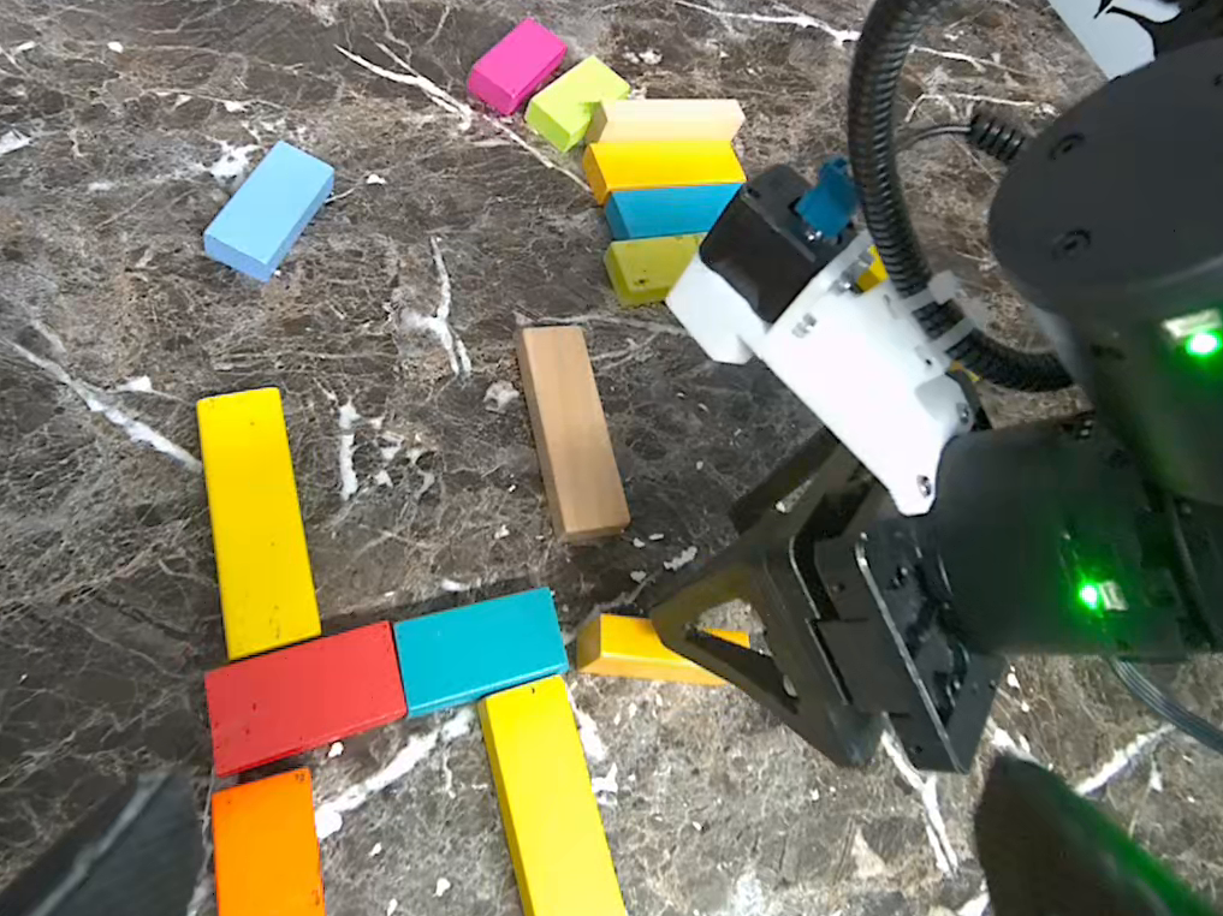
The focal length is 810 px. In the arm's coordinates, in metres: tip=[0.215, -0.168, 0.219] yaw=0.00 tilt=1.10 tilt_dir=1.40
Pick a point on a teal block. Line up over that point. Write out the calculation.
Teal block: pixel (480, 649)
Going straight down, the gripper lands at: (374, 882)
Gap right in the image ≈ 0.026 m
Gap up in the image ≈ 0.067 m
Image right, in the arm's axes = (cos(yaw), sin(yaw)) = (cos(0.00), sin(0.00)) = (1.000, 0.000)
Image up, in the arm's axes = (-sin(yaw), cos(yaw)) = (0.000, 1.000)
Move = gap right × image right + gap up × image up = 0.026 × (1.000, 0.000) + 0.067 × (0.000, 1.000) = (0.026, 0.067) m
Target = tip + move = (0.215, -0.168) + (0.026, 0.067) = (0.241, -0.101) m
Distance to move = √(0.026² + 0.067²) = 0.072 m
Already lined up (within 0.02 m)? 0.072 ≥ 0.02, so no
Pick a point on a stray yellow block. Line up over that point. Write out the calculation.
Stray yellow block: pixel (568, 885)
Going straight down, the gripper lands at: (374, 882)
Gap right in the image ≈ 0.060 m
Gap up in the image ≈ 0.000 m
Image right, in the arm's axes = (cos(yaw), sin(yaw)) = (cos(0.00), sin(0.00)) = (1.000, 0.000)
Image up, in the arm's axes = (-sin(yaw), cos(yaw)) = (0.000, 1.000)
Move = gap right × image right + gap up × image up = 0.060 × (1.000, 0.000) + 0.000 × (0.000, 1.000) = (0.060, 0.000) m
Target = tip + move = (0.215, -0.168) + (0.060, 0.000) = (0.275, -0.168) m
Distance to move = √(0.060² + 0.000²) = 0.060 m
Already lined up (within 0.02 m)? 0.060 ≥ 0.02, so no
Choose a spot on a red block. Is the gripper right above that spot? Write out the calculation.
Red block: pixel (320, 689)
Going straight down, the gripper lands at: (374, 882)
Gap right in the image ≈ -0.026 m
Gap up in the image ≈ 0.050 m
Image right, in the arm's axes = (cos(yaw), sin(yaw)) = (cos(0.00), sin(0.00)) = (1.000, 0.000)
Image up, in the arm's axes = (-sin(yaw), cos(yaw)) = (0.000, 1.000)
Move = gap right × image right + gap up × image up = -0.026 × (1.000, 0.000) + 0.050 × (0.000, 1.000) = (-0.026, 0.050) m
Target = tip + move = (0.215, -0.168) + (-0.026, 0.050) = (0.189, -0.118) m
Distance to move = √((-0.026)² + 0.050²) = 0.056 m
Lined up (within 0.02 m)? 0.056 ≥ 0.02, so no
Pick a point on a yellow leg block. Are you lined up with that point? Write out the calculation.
Yellow leg block: pixel (616, 649)
Going straight down, the gripper lands at: (374, 882)
Gap right in the image ≈ 0.073 m
Gap up in the image ≈ 0.067 m
Image right, in the arm's axes = (cos(yaw), sin(yaw)) = (cos(0.00), sin(0.00)) = (1.000, 0.000)
Image up, in the arm's axes = (-sin(yaw), cos(yaw)) = (0.000, 1.000)
Move = gap right × image right + gap up × image up = 0.073 × (1.000, 0.000) + 0.067 × (0.000, 1.000) = (0.073, 0.067) m
Target = tip + move = (0.215, -0.168) + (0.073, 0.067) = (0.288, -0.101) m
Distance to move = √(0.073² + 0.067²) = 0.099 m
Lined up (within 0.02 m)? 0.099 ≥ 0.02, so no
